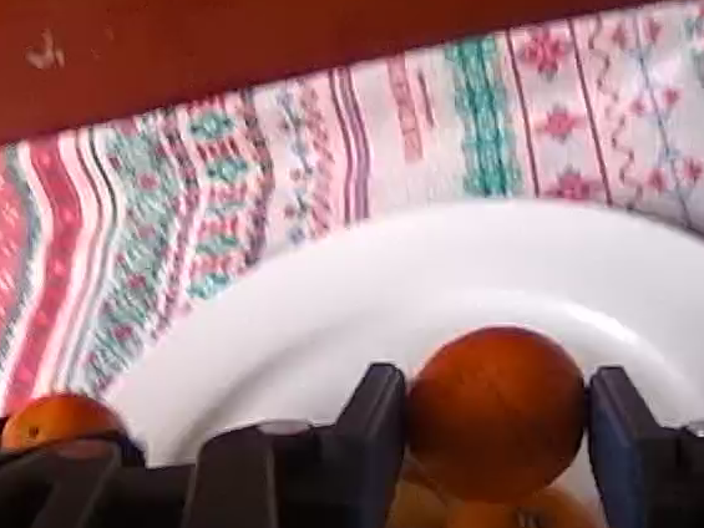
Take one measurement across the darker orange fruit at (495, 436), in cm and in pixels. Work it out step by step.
Actual size: about 2.6 cm
Edges: (495, 328), (495, 502)
Size in the image = 502 - 328 = 174 px
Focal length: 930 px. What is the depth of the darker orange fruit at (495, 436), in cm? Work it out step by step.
Distance = focal length * actual size / size in the image = 930 * 2.6 / 174 = 13.9 cm
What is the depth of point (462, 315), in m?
0.253
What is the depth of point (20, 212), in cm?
33.2
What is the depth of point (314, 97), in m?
0.316
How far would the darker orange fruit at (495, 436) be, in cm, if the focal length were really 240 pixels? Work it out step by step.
Distance = focal length * actual size / size in the image = 240 * 2.6 / 174 = 3.6 cm
